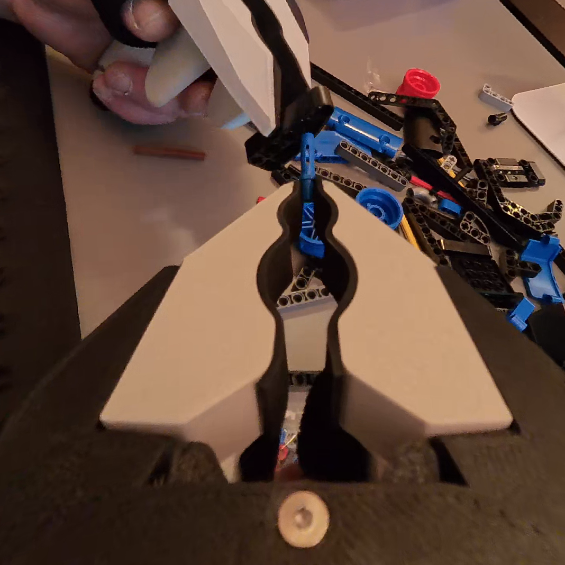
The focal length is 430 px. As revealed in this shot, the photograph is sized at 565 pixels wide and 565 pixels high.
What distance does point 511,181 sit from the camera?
0.30 meters

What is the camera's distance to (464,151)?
1.018 ft

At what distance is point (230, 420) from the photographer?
0.235 ft

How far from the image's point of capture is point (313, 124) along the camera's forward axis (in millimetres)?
137

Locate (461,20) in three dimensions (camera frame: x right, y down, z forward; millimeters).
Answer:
(198, -289, 424)

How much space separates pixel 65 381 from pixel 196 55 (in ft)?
0.43

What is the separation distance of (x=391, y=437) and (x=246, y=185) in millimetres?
212

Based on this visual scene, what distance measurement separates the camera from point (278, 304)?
22.3cm

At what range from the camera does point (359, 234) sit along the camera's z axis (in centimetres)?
10.3

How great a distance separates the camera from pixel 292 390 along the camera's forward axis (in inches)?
8.31

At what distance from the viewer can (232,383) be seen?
0.07 metres

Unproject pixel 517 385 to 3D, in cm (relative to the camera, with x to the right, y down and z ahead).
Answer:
(3.9, 1.6, 7.0)

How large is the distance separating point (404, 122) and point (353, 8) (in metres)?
0.16

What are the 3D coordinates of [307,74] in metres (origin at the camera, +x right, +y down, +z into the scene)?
(0.010, -0.083, 0.159)

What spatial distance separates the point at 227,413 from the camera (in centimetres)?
7.1

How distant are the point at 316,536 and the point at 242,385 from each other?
2.4 cm
